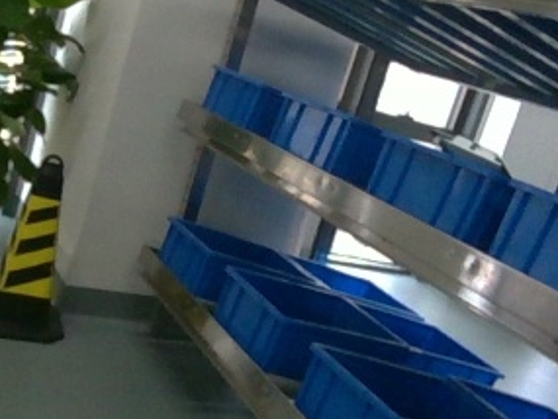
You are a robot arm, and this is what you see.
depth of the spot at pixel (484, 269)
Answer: 1548mm
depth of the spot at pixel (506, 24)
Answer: 1947mm
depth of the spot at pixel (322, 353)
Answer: 2043mm
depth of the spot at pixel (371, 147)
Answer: 2076mm
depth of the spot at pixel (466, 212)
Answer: 1720mm
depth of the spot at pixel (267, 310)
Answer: 2261mm
